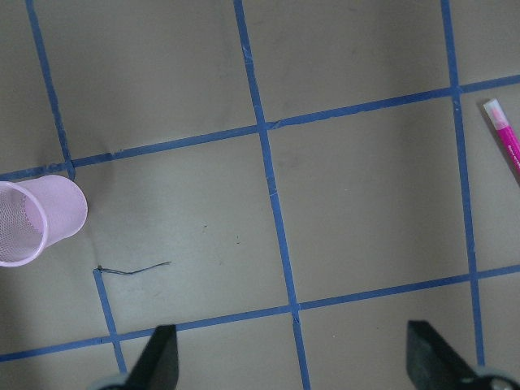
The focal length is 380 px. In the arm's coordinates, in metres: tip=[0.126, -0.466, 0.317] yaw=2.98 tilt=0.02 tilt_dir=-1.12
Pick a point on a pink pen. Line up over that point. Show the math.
Pink pen: at (491, 107)
Spot straight below the gripper: (275, 216)
Error right in the picture ≈ 0.262 m
Error up in the picture ≈ 0.130 m
Picture right, in the arm's axes = (cos(yaw), sin(yaw)) = (cos(2.98), sin(2.98)) = (-0.987, 0.161)
Picture up, in the arm's axes = (-sin(yaw), cos(yaw)) = (-0.161, -0.987)
Move = error right · picture right + error up · picture up = 0.262 · (-0.987, 0.161) + 0.130 · (-0.161, -0.987) = (-0.280, -0.086) m
Target = tip + move = (0.126, -0.466) + (-0.280, -0.086) = (-0.154, -0.552) m
Length of the move = √((-0.280)² + (-0.086)²) = 0.293 m
Lined up to begin with (within 0.02 m)? 0.293 ≥ 0.02, so no
